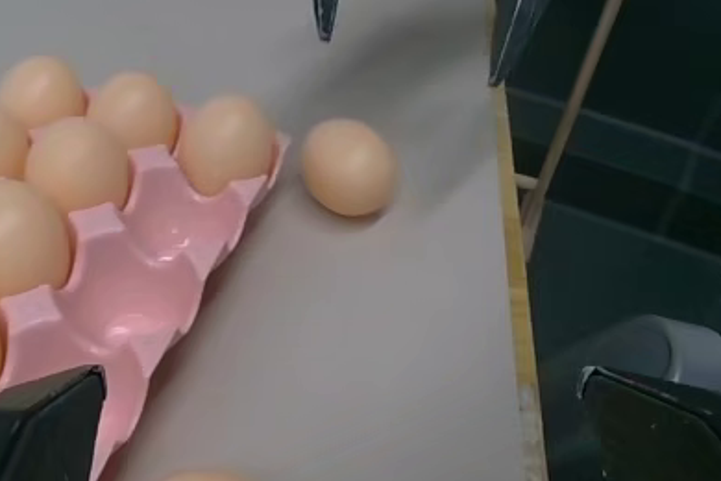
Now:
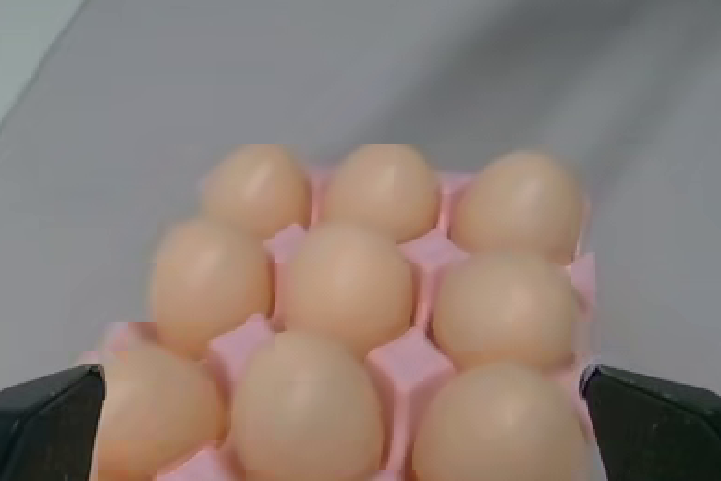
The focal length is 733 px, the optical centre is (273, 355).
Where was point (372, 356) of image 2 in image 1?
[71, 216]
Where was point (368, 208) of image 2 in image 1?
[114, 119]
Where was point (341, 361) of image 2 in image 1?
[43, 209]
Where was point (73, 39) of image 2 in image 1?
out of view
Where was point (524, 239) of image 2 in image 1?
[217, 160]
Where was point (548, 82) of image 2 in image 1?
[318, 64]
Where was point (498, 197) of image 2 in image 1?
[207, 127]
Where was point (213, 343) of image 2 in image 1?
out of view
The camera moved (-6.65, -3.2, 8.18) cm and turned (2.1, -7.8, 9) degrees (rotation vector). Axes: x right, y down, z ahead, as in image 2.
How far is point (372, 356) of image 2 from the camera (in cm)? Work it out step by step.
Match in image 1: (71, 216)
Lens distortion: small
Without the rotation = (71, 216) rotated by (-2.1, 7.8, -9) degrees = (159, 272)
Disparity in x = 159 - 372 = -213 px
Pixels from centre = 159 - 273 = -114 px
Depth = (focal length * move right - pixels from centre * move ahead) / disparity = (733 * (-6.65) - (-114) * 8.18) / (-213) = (-4874.45 - (-932.52)) / (-213) = -3941.93 / (-213) = 18.5 cm
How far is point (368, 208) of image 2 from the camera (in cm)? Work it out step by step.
Match in image 1: (114, 119)
Lens distortion: small
Without the rotation = (114, 119) rotated by (-2.1, 7.8, -9) degrees = (185, 172)
Disparity in x = 185 - 368 = -183 px
Pixels from centre = 185 - 273 = -88 px
Depth = (focal length * move right - pixels from centre * move ahead) / disparity = (733 * (-6.65) - (-88) * 8.18) / (-183) = (-4874.45 - (-719.84)) / (-183) = -4154.61 / (-183) = 22.7 cm
